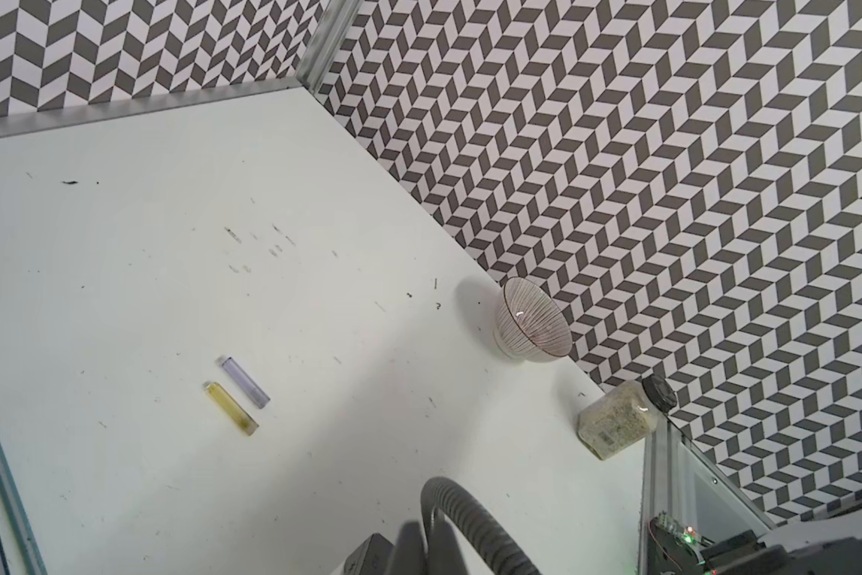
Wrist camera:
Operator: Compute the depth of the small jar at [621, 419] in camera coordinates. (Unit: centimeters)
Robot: Around 59.8 cm
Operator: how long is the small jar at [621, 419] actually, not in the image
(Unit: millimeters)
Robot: Around 118 mm
